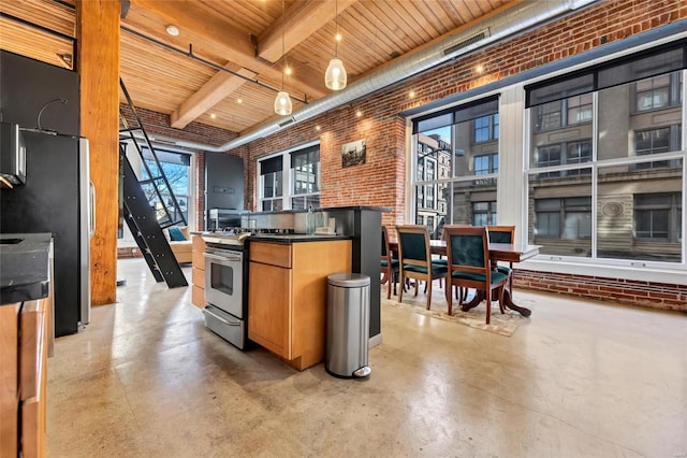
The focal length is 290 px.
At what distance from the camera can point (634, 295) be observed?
11.7 feet

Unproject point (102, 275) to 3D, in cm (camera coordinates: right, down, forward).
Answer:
(-280, 54, 335)

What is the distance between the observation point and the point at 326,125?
22.5 ft

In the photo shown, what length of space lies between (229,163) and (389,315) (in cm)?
762

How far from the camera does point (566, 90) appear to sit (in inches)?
160

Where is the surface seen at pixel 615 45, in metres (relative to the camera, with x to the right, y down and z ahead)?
(3.30, -2.22, 3.49)

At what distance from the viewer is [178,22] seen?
3.55 meters

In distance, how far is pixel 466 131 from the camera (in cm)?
521

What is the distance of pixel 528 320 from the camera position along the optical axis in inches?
119

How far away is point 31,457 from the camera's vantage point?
525 mm

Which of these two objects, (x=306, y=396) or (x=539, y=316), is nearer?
(x=306, y=396)

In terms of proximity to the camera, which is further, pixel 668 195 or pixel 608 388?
pixel 668 195

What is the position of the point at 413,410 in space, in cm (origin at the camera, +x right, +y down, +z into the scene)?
(38, 98, 157)

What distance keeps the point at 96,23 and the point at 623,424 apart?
5.68 meters

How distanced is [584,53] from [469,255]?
3071 millimetres

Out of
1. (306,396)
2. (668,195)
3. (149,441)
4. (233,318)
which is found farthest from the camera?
(668,195)

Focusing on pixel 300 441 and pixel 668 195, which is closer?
pixel 300 441

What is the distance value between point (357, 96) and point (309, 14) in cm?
182

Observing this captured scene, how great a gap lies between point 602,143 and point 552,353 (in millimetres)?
3331

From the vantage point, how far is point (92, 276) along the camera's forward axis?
3311 millimetres

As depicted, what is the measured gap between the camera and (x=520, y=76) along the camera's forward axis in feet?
13.8

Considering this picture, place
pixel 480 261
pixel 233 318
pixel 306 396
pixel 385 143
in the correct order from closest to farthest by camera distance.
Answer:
pixel 306 396 < pixel 233 318 < pixel 480 261 < pixel 385 143

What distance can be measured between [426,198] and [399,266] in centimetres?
242
